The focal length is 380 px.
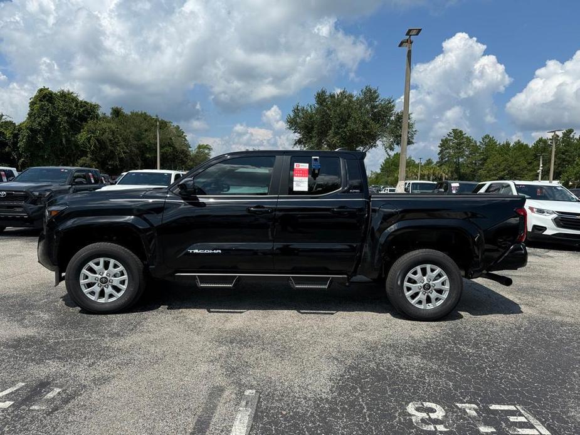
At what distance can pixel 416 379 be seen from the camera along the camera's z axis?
313 centimetres

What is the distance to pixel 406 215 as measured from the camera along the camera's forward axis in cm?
434

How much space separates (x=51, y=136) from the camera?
31031 millimetres

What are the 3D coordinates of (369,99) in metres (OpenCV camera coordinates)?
(5.94, -8.85, 28.92)

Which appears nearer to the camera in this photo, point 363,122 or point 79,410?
point 79,410

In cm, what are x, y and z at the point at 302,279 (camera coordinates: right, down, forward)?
(14, 72, 443)

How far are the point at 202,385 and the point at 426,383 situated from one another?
1.78 m

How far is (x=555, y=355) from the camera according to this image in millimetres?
3592

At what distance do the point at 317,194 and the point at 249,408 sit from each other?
2.46m

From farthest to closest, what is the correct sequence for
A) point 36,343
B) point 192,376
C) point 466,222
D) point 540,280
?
1. point 540,280
2. point 466,222
3. point 36,343
4. point 192,376

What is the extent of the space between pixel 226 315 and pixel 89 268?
167cm

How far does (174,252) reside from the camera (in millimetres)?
4402

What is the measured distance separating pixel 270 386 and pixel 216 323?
1.47 metres

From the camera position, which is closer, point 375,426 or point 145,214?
point 375,426

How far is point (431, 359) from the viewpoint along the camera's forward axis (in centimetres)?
348

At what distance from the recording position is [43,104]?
3031cm

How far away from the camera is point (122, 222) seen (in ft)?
14.3

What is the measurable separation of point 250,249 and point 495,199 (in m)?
2.87

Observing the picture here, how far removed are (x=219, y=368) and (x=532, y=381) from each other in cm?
257

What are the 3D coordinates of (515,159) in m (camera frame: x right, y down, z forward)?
(44.91, -11.57, 76.69)

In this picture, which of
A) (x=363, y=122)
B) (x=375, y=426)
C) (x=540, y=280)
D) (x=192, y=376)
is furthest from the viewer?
(x=363, y=122)

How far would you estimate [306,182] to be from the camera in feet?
14.7

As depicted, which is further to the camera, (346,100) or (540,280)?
(346,100)
